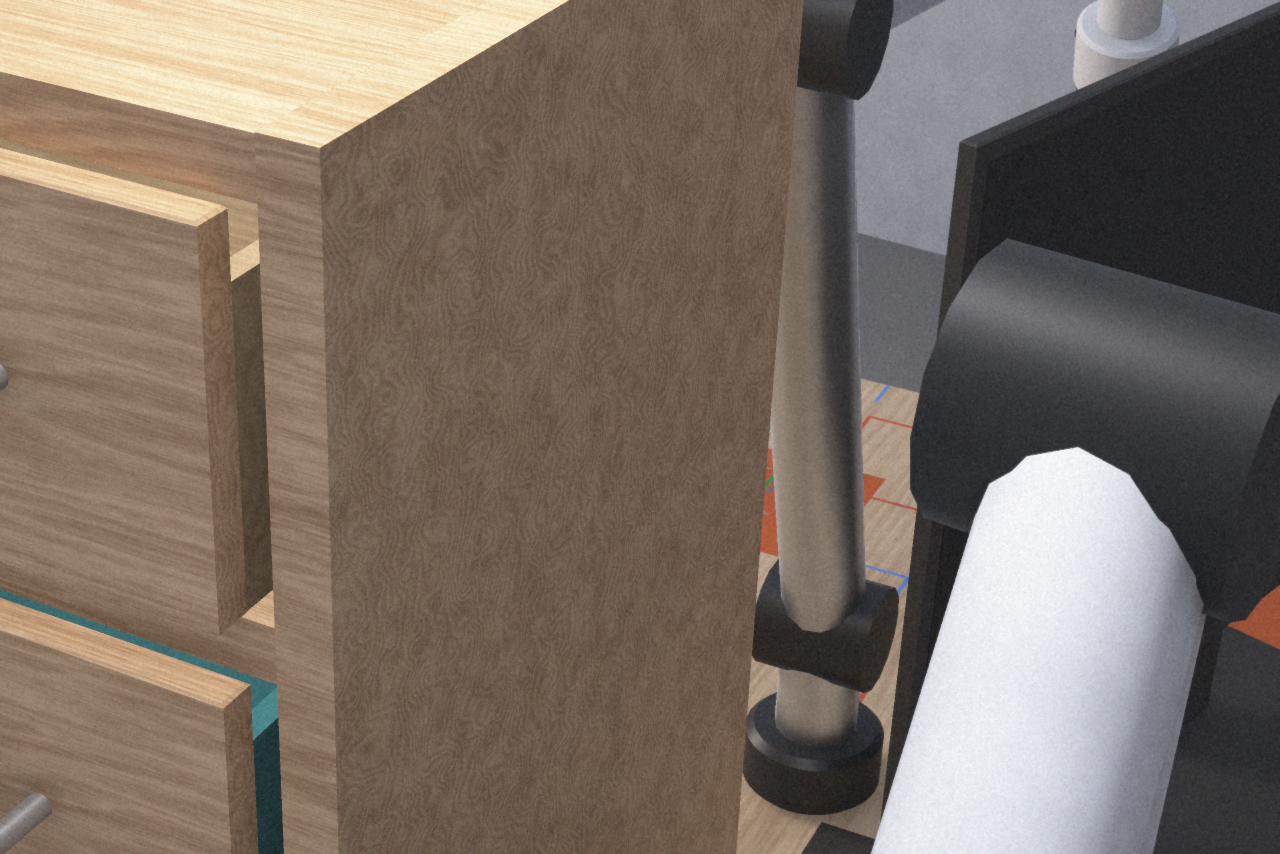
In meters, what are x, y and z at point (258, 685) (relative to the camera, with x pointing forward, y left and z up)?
(0.792, 0.129, -0.088)

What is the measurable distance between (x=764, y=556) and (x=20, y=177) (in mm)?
908

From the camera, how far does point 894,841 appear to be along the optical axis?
0.443 m

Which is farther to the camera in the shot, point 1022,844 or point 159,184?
point 159,184

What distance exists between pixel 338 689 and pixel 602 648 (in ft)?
0.565

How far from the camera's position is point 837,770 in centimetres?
118.5

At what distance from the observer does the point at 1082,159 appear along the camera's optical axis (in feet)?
3.050

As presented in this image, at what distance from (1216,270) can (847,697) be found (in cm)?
28.9

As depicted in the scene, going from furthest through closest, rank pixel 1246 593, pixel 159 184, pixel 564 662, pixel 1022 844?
pixel 159 184 → pixel 564 662 → pixel 1246 593 → pixel 1022 844

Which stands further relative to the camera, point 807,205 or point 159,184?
point 807,205

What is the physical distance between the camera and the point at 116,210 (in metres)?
0.538

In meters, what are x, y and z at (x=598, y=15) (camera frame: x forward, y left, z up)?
(0.631, 0.011, 0.111)

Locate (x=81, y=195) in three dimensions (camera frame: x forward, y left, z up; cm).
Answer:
(54.1, 12.9, 5.4)

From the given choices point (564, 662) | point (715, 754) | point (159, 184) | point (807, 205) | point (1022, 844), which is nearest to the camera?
point (1022, 844)

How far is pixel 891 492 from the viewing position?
4.894ft

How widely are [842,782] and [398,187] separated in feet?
2.286

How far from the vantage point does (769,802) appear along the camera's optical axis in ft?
3.971

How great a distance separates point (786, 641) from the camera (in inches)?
45.85

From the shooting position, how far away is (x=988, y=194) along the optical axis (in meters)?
0.884

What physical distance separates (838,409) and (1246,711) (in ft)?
1.222

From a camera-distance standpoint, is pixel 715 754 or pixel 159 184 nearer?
pixel 159 184

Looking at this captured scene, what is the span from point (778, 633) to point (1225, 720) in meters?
0.278

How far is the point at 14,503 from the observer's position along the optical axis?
1.959ft
